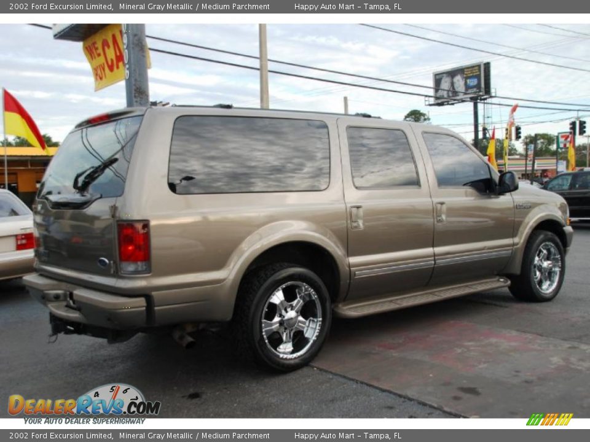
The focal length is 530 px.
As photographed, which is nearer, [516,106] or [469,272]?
[469,272]

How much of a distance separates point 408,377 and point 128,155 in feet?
8.23

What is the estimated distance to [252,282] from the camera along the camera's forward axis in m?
3.88

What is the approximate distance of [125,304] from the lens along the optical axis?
3342 mm

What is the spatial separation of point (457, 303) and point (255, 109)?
11.3 ft

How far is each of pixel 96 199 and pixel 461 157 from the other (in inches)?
140

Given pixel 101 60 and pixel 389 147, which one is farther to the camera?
pixel 101 60

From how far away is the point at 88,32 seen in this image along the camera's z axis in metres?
10.2

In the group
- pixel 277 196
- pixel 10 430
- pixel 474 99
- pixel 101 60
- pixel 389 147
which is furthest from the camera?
pixel 474 99

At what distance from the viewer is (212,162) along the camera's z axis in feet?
12.5

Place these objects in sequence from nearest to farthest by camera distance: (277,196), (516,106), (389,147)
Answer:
(277,196) < (389,147) < (516,106)

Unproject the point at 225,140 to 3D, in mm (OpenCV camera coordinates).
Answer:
(-511, -587, 3914)

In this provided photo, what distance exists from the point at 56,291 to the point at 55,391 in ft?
2.39

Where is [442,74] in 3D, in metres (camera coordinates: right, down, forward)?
(19.78, -19.70, 71.88)

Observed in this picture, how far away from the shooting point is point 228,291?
145 inches

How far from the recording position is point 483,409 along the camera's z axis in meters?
3.28

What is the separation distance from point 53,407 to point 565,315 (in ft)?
15.8

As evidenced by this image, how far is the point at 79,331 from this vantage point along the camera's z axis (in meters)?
3.85

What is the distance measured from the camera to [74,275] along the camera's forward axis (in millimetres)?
3799

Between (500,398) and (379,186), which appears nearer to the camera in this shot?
(500,398)

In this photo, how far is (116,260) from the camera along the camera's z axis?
343 centimetres

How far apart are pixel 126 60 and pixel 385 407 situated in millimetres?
6945

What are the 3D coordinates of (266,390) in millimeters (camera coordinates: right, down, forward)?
(-200, 1186, 3746)
